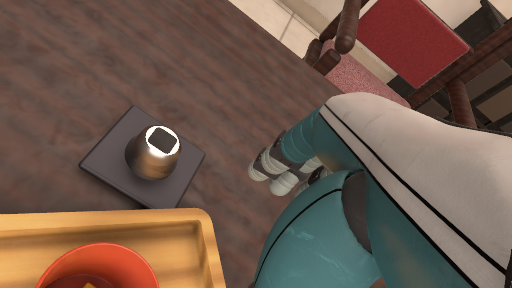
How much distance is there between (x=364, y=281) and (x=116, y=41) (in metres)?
0.582

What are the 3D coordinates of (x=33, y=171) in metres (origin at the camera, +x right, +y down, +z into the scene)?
(-0.249, 0.031, 0.399)

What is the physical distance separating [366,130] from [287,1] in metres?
3.003

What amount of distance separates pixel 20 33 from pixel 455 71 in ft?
5.410

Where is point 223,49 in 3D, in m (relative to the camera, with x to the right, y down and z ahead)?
(-0.066, -0.192, 0.725)

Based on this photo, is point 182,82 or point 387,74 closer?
point 182,82

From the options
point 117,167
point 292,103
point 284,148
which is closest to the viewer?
point 284,148

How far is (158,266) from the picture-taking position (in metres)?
0.415

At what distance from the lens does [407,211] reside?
0.068 meters

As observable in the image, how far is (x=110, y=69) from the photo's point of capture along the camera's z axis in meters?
0.536

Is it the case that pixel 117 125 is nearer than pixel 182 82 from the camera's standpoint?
Yes

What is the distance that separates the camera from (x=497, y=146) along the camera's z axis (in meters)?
0.067

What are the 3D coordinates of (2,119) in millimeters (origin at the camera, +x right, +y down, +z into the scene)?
(-292, -28, 410)

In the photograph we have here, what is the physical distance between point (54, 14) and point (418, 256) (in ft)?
2.013

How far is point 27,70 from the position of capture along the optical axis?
46.0 centimetres

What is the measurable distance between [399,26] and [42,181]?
59.56 inches

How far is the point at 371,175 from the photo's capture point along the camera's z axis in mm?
83

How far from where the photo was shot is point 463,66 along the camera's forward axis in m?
1.566

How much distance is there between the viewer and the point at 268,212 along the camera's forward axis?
0.559 metres

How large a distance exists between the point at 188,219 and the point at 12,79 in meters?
0.280

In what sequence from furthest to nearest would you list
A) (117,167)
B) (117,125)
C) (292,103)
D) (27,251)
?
1. (292,103)
2. (117,125)
3. (117,167)
4. (27,251)

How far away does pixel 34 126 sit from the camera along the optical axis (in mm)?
427

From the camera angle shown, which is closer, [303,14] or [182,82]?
[182,82]
